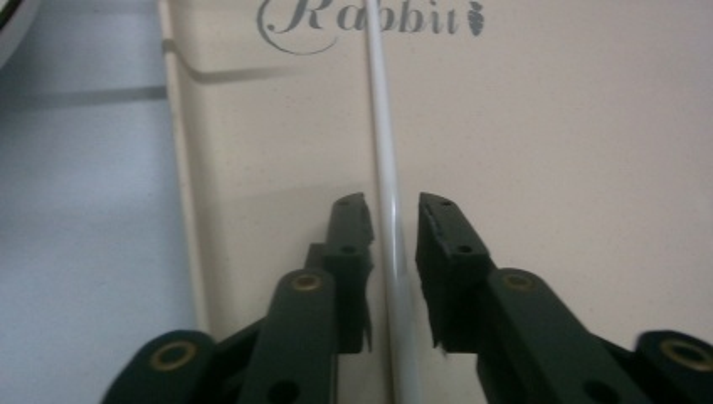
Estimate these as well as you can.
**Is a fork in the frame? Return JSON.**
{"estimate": false}

**Give the pixel coordinates of the white chopstick. Return JSON.**
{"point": [382, 127]}

**Can you tell how far pixel (604, 276) is from the camera in centimeters? Return JSON.**
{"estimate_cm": 13.7}

